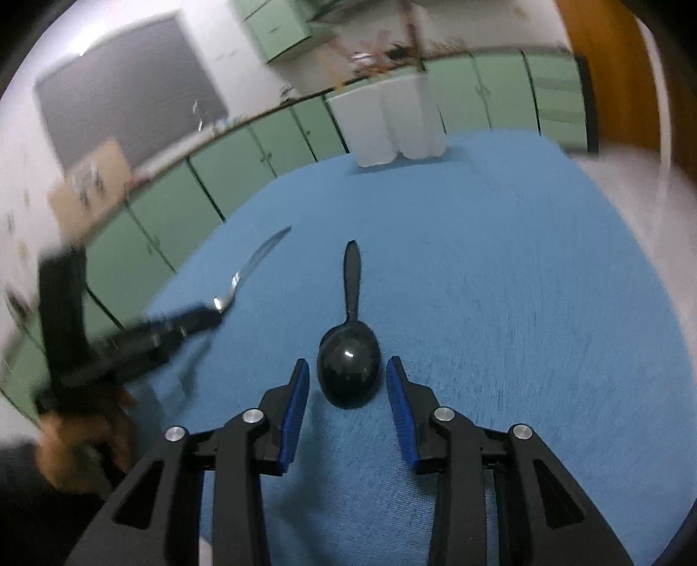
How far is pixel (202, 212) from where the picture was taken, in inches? 53.9in.
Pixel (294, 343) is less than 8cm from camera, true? no
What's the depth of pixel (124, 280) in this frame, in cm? I'd say 104.8cm.
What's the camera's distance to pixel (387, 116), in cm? 31.1cm or so.
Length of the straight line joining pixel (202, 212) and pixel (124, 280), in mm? Estimated: 612mm.
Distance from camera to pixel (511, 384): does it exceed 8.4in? no
